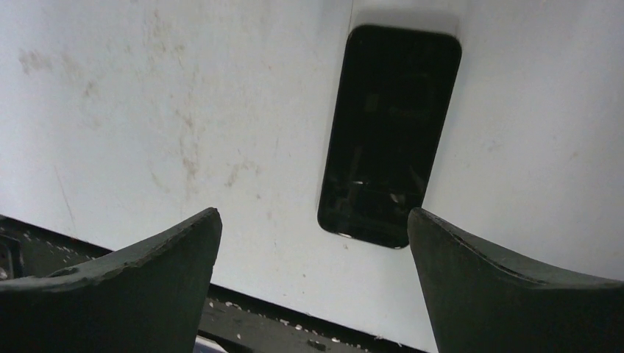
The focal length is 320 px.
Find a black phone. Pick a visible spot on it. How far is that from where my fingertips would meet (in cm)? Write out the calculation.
Where the fingertips would meet: at (313, 215), depth ≈ 14.9 cm
Black phone: at (402, 62), depth ≈ 20.0 cm
Forward = object depth - fingertip depth = 20.0 - 14.9 = 5.1 cm
Right of the fingertips ≈ 5.6 cm
Down from the fingertips ≈ -9.1 cm
Straight-line distance = √(forward² + right² + down²) = √(5.1² + 5.6² + (-9.1)²) = 11.8 cm
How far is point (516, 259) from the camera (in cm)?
8.5
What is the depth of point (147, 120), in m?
0.26
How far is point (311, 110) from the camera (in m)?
0.23
